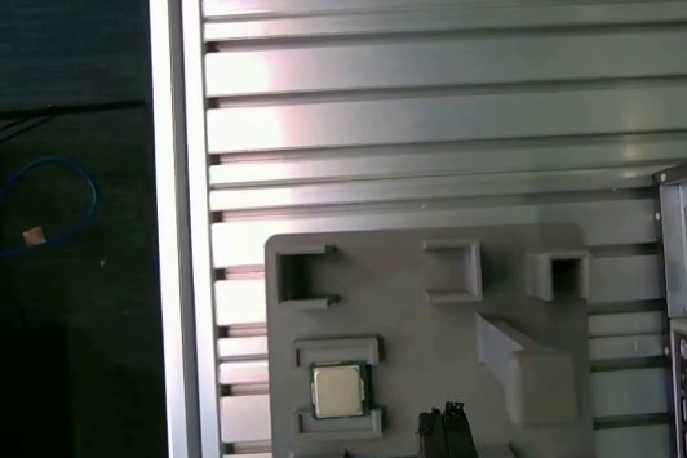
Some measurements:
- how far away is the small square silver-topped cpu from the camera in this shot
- ~329 mm
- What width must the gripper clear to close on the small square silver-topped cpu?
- ~33 mm
